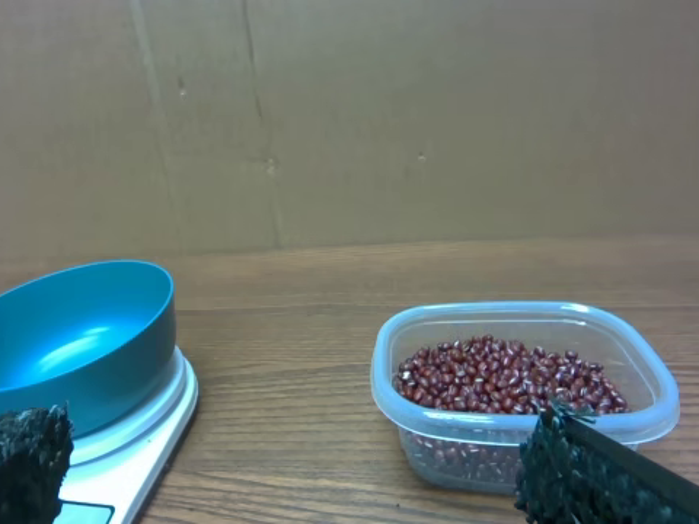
Would the fingers be to the left of the blue bowl at x=69, y=341 in this picture?
[1] Yes
[2] No
[2] No
hey, is the gripper to the right of the white scale at x=121, y=456 right now?
[1] No
[2] Yes
[2] Yes
Which way, up or down in the image, would the blue bowl at x=69, y=341 have to slide to end up at the white scale at x=121, y=456?
[1] up
[2] down
[2] down
Would the fingertips undershoot the white scale at x=121, y=456 if the gripper advanced 10 cm?
[1] No
[2] Yes
[2] Yes
